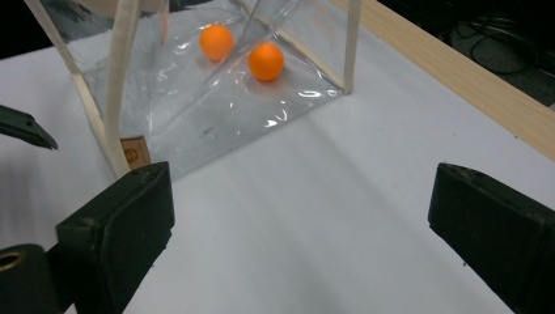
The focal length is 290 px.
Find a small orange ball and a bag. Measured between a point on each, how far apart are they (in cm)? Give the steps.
Small orange ball: at (266, 60), depth: about 30.4 cm
Bag: at (172, 97), depth: about 31.6 cm
Difference across the image: about 11.2 cm
Depth difference = 31.6 - 30.4 = 1.2 cm
Total distance = sqrt(difference across the image^2 + depth difference^2) = sqrt(11.2^2 + 1.2^2) = 11.3 cm
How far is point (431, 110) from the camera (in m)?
0.303
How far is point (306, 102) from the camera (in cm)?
31.1
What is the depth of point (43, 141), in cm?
18.1
